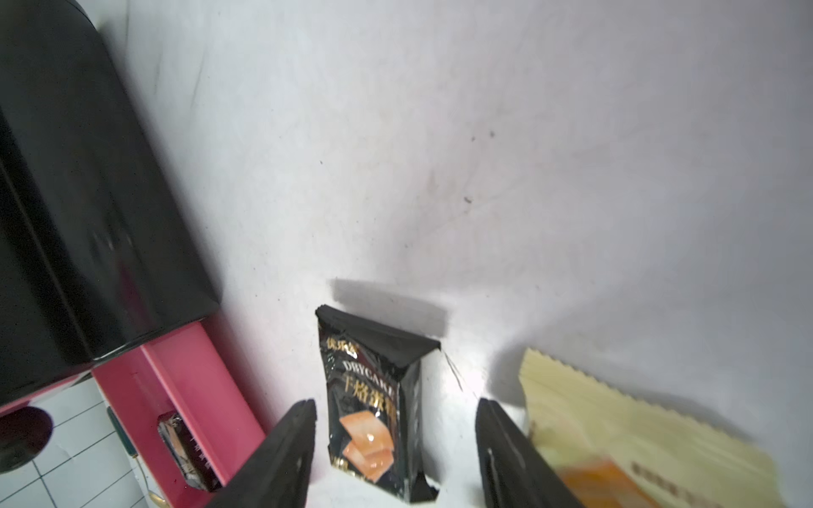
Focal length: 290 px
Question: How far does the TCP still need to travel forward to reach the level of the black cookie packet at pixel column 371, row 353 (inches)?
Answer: 0.5 in.

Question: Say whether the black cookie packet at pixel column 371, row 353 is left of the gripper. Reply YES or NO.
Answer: YES.

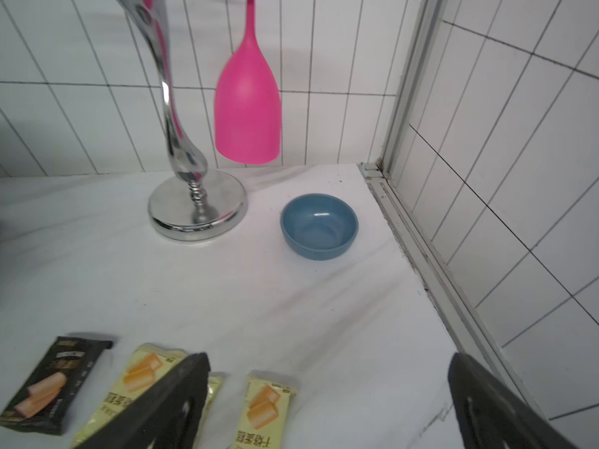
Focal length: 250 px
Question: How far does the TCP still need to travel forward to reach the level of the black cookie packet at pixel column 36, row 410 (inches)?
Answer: 2.8 in.

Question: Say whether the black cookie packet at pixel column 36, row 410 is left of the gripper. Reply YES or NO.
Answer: YES.

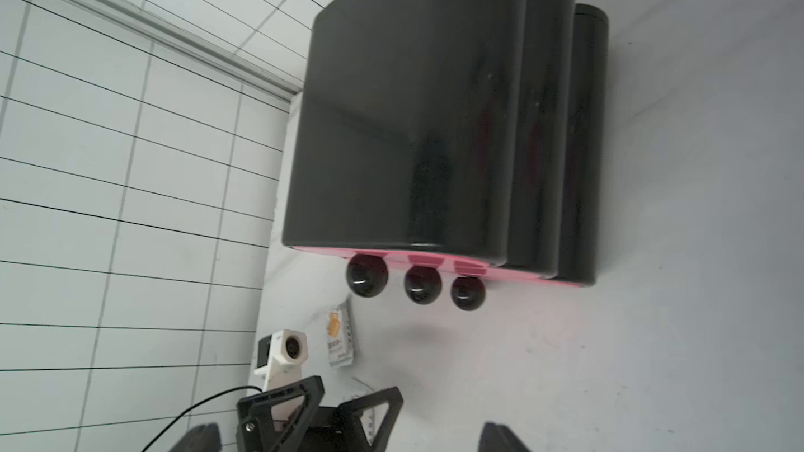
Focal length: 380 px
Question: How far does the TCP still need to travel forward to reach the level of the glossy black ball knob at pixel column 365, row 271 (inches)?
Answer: 6.8 in.

